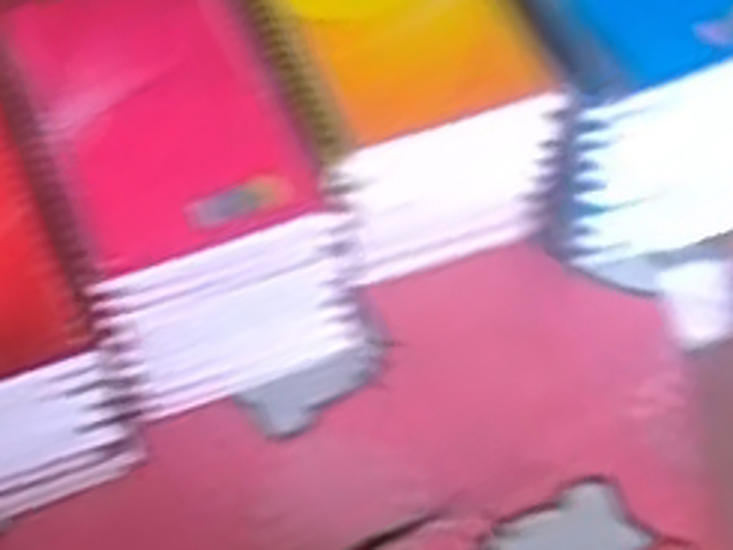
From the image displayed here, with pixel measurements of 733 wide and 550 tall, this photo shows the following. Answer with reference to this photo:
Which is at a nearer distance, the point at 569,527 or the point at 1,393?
the point at 1,393

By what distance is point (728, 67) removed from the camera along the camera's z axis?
64.0 centimetres

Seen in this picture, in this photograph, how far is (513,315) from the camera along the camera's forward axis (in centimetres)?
68.7

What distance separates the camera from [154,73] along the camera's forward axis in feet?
2.059

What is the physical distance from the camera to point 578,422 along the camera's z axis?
65.5 centimetres

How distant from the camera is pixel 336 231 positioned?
0.619 metres

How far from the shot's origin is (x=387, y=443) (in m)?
0.653

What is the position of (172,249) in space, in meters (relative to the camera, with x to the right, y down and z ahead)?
(-0.066, -0.009, 0.584)

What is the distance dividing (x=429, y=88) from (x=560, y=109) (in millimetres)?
50

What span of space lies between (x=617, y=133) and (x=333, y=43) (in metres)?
0.112

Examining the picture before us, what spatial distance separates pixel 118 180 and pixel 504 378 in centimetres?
17.1

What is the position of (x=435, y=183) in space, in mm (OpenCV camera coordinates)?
(25, -33, 634)

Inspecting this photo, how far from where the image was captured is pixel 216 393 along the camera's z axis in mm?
648

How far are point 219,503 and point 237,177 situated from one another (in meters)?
0.121

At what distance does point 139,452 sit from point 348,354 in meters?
0.087

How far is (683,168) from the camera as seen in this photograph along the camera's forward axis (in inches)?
26.28

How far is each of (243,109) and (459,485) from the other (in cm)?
16.0

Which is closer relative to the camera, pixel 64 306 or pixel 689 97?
pixel 64 306

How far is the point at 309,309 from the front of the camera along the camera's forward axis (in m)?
0.643

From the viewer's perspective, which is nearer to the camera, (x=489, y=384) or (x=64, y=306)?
(x=64, y=306)

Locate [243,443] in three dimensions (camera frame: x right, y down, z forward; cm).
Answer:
(-4.6, 6.3, 64.5)
